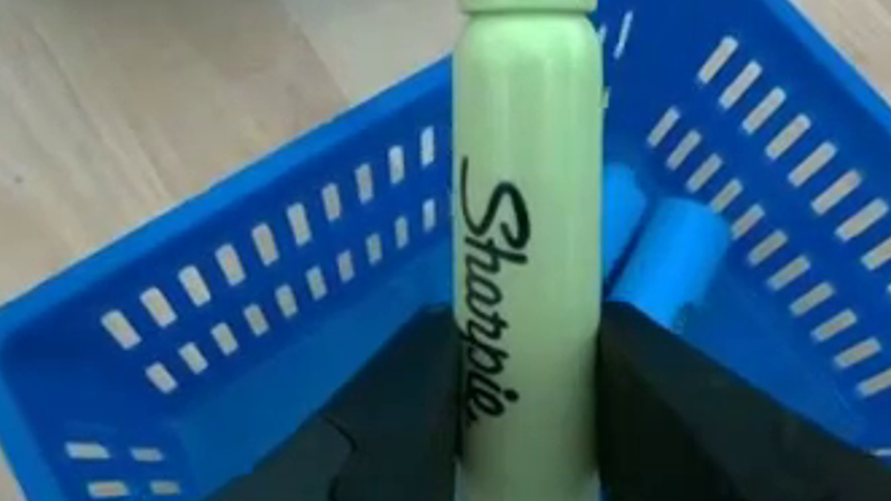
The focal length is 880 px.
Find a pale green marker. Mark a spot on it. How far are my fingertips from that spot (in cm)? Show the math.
Where the fingertips would meet: at (513, 336), depth ≈ 10.9 cm
Pale green marker: at (526, 103), depth ≈ 9.3 cm
Ahead = object depth - fingertip depth = 9.3 - 10.9 = -1.6 cm
Right of the fingertips ≈ 0.0 cm
Down from the fingertips ≈ -2.7 cm
Straight-line distance = √(ahead² + right² + down²) = √((-1.6)² + 0.0² + (-2.7)²) = 3.1 cm
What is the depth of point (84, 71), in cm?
21.1
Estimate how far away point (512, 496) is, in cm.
9.9
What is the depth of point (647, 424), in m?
0.082
